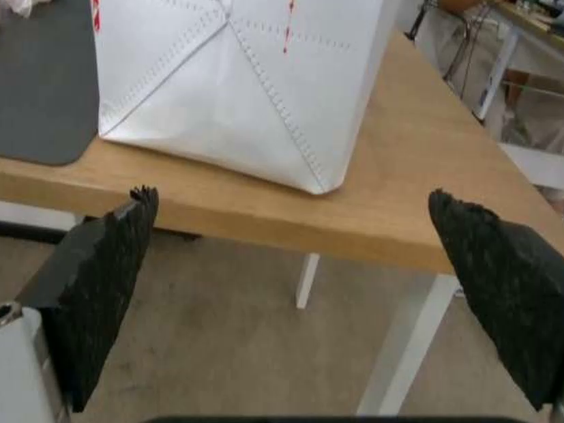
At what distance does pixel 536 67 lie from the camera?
1.252m

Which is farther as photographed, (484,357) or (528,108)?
(528,108)

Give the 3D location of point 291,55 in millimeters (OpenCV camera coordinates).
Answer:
(6, -80, 225)

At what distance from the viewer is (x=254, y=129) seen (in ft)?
0.810

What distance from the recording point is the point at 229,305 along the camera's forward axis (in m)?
1.148

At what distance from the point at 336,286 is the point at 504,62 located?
88.9 cm

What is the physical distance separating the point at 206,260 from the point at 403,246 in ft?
3.503

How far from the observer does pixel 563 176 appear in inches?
52.99

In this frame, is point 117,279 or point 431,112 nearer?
point 117,279

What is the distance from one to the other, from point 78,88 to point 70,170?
0.112m

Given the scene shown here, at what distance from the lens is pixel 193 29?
0.225 meters

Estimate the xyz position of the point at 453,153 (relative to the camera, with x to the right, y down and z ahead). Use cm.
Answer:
(19.3, -4.9, 37.9)

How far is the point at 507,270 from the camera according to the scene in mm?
93

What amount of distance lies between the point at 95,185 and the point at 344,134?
18.8 cm

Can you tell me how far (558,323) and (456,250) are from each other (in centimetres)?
3.5

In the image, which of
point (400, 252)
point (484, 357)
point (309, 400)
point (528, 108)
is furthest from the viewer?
point (528, 108)

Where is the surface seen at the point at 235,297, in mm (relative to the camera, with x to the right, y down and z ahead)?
(-165, 227, 1179)

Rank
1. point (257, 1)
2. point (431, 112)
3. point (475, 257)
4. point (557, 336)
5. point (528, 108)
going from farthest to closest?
1. point (528, 108)
2. point (431, 112)
3. point (257, 1)
4. point (475, 257)
5. point (557, 336)

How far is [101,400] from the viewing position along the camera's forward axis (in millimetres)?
876

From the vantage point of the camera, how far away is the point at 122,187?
0.241 m

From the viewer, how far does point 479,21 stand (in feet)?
5.029

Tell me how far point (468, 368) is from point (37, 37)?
1.414 meters

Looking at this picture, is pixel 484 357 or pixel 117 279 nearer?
pixel 117 279
